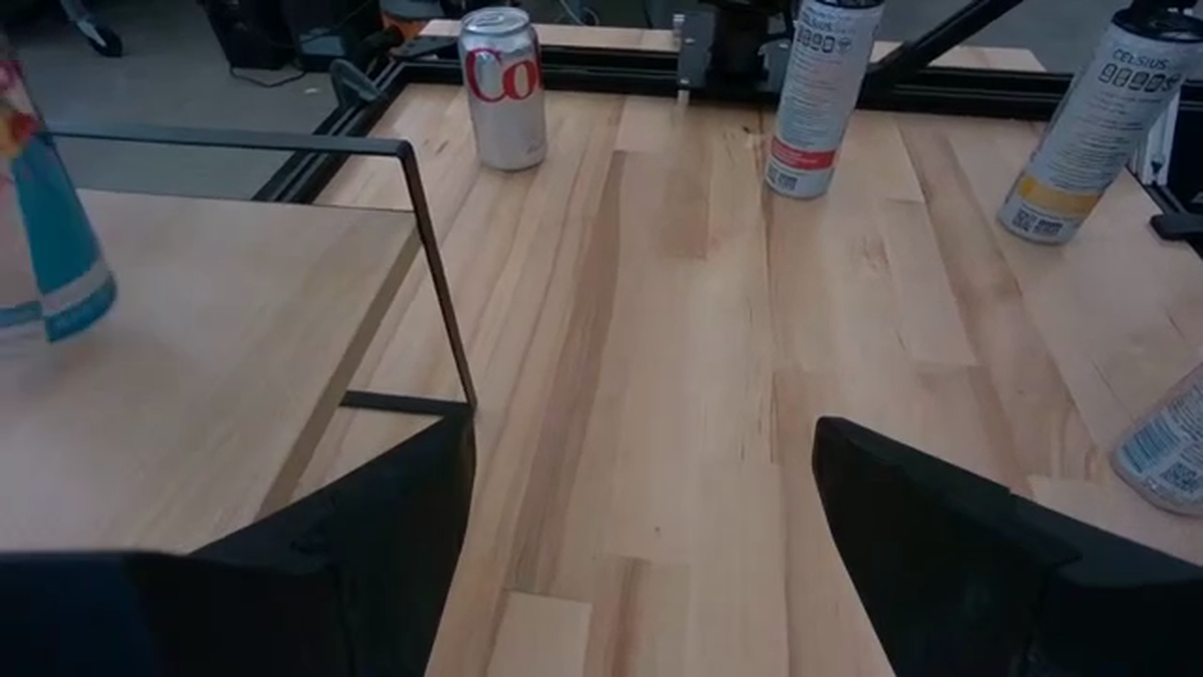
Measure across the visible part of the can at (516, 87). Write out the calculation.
Actual span ≈ 6.2 cm
Edge pixels: (468, 93), (542, 84)
Span in pixels = √((542 - 468)² + (93 - 84)²) = 75 px
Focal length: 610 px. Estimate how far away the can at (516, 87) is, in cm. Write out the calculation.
Depth = focal length · actual span / span in pixels = 610 · 6.2 / 75 = 50.4 cm
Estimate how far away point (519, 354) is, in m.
0.406
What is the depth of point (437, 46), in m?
0.707
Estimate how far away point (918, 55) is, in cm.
60.0
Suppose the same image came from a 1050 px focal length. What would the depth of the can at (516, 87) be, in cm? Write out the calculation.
Depth = focal length · actual span / span in pixels = 1050 · 6.2 / 75 = 86.8 cm
